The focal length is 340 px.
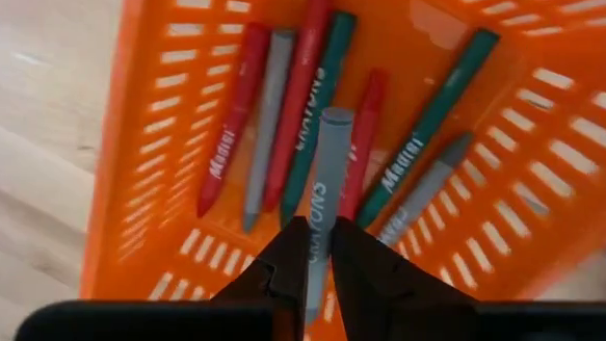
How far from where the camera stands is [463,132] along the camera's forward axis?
0.397 ft

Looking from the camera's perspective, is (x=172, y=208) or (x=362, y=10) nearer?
(x=362, y=10)

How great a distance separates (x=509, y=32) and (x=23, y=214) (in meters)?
0.243

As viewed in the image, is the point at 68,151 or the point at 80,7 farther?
the point at 68,151

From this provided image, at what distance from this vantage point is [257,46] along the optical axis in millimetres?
118

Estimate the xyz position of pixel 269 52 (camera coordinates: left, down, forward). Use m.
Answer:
(0.012, -0.043, 0.121)

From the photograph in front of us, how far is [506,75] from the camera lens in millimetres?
112

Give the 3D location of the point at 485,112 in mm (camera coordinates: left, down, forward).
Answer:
(-63, -20, 118)

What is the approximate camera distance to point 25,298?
0.216 m

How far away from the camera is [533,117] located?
105 mm

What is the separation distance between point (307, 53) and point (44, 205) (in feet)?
0.540

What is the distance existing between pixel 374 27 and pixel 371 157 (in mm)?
47

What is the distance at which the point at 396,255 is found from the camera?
0.256 feet

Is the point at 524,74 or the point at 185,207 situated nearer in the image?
the point at 524,74

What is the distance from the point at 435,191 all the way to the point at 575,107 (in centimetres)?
4.8

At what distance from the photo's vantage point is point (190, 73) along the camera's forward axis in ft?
0.345

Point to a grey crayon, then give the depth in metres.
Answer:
(322, 190), 0.094 metres

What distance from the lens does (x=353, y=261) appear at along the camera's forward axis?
7.9 centimetres
